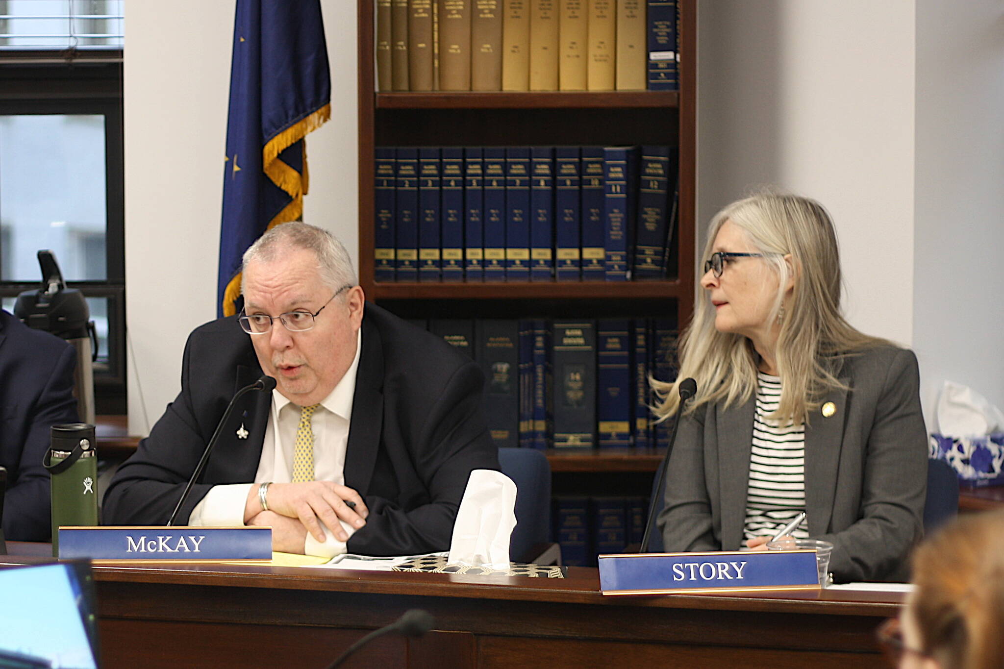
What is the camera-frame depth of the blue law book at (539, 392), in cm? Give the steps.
Edge pixels: (541, 319), (541, 449)
Actual size parallel to the image plane ~ 36.6 cm
Size in the image = 449 - 319 = 130 px
Focal length ~ 2020 px
Depth = focal length * actual size / size in the image = 2020 * 36.6 / 130 = 568.7 cm
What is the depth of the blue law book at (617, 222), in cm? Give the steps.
Edge pixels: (617, 147), (617, 280)
Actual size parallel to the image plane ~ 36.6 cm
Size in the image = 280 - 147 = 133 px
Depth = focal length * actual size / size in the image = 2020 * 36.6 / 133 = 555.9 cm
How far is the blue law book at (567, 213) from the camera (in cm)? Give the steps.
Edge pixels: (567, 147), (567, 280)
Actual size parallel to the image plane ~ 37.1 cm
Size in the image = 280 - 147 = 133 px
Depth = focal length * actual size / size in the image = 2020 * 37.1 / 133 = 563.5 cm
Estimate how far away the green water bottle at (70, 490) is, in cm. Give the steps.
Edge pixels: (52, 428), (58, 555)
Actual size parallel to the image plane ~ 20.0 cm
Size in the image = sqrt((58 - 52)**2 + (555 - 428)**2) = 127 px
Depth = focal length * actual size / size in the image = 2020 * 20.0 / 127 = 318.1 cm
